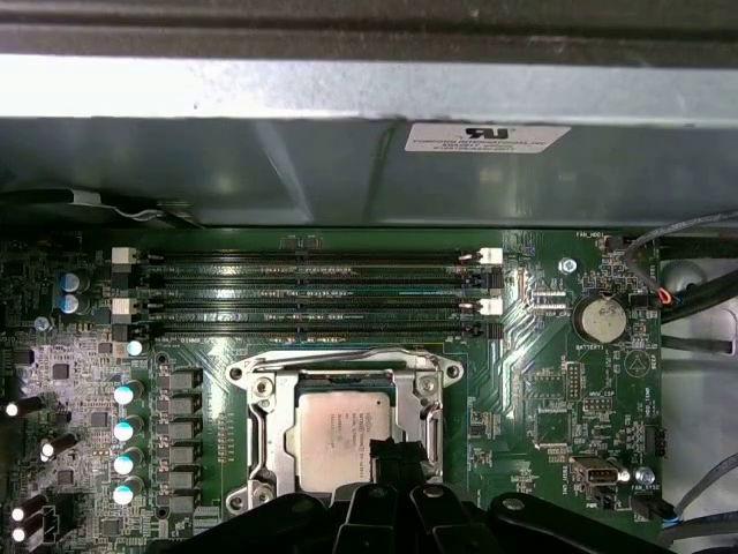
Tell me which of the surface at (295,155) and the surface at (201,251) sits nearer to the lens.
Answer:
surface at (295,155)
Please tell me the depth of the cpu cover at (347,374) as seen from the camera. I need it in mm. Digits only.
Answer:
195
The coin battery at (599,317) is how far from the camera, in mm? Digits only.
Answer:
198
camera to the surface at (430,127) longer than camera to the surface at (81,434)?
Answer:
No
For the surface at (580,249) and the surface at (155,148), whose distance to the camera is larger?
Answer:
surface at (580,249)
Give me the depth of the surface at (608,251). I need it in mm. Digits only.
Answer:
204
